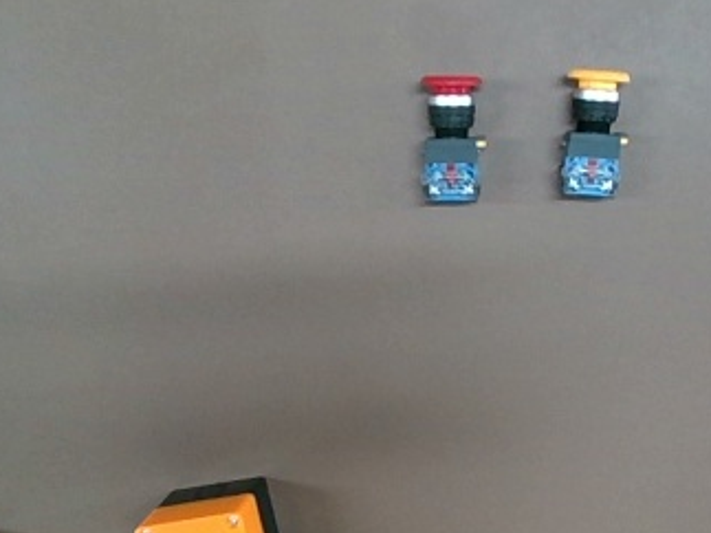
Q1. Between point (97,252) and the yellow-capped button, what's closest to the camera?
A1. The yellow-capped button.

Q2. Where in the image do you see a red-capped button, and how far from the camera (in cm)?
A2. (452,139), 52.9 cm

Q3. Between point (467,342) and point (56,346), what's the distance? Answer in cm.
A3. About 28.4 cm.

